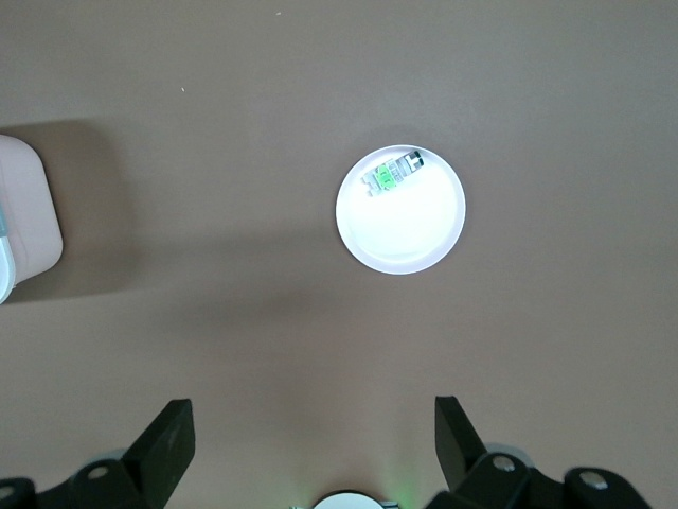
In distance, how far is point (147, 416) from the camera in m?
0.679

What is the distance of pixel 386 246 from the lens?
0.610m

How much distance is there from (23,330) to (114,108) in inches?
15.10

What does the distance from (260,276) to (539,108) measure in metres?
0.469

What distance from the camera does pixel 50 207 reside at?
0.590m

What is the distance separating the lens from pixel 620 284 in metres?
0.621

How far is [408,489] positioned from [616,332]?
0.429 metres

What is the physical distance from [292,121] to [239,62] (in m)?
0.106

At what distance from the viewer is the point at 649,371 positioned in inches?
25.61

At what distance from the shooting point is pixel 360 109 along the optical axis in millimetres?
572

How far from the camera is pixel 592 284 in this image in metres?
0.622

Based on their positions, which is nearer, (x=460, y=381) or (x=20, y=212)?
(x=20, y=212)

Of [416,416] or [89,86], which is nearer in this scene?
[89,86]

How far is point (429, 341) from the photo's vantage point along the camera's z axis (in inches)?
25.37

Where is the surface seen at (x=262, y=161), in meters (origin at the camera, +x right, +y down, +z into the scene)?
(-0.114, -0.136, 0.589)

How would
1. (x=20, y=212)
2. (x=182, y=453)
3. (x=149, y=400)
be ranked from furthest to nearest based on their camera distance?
(x=149, y=400)
(x=20, y=212)
(x=182, y=453)

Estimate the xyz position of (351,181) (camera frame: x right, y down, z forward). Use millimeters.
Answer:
(14, -106, 584)
